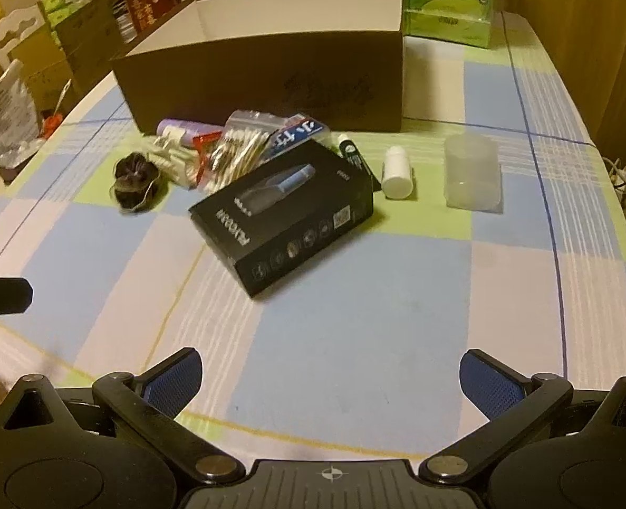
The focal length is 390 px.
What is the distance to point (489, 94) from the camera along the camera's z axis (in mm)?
436

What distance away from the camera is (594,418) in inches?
2.33

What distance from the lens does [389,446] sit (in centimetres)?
21.6

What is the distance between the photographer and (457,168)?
0.349m

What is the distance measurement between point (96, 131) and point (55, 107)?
0.912 metres

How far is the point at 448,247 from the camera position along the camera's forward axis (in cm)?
30.2

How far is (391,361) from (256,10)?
559 millimetres

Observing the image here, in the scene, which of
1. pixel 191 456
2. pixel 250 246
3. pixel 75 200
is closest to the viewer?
pixel 191 456

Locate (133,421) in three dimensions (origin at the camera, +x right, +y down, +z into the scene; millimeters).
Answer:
(-37, 34, 70)

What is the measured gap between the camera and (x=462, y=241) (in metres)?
0.304

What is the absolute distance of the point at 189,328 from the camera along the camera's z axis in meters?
0.286

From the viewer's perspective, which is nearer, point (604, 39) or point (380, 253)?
point (380, 253)

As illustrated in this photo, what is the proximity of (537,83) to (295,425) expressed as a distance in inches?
20.50

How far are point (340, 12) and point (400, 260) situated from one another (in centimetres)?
42.9

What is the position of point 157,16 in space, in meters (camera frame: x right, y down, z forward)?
(-0.311, -0.467, 0.632)

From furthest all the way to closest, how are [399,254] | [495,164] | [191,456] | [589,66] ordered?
[589,66], [495,164], [399,254], [191,456]

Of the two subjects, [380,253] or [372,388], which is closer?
[372,388]

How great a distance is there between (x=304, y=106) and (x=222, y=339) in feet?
0.847

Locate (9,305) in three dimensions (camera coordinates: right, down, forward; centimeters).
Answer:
(-15.7, 2.6, 15.8)

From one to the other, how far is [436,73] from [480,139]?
163 millimetres

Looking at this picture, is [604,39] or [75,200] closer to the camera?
[75,200]

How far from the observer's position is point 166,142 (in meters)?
0.377

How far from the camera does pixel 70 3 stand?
1.095 metres
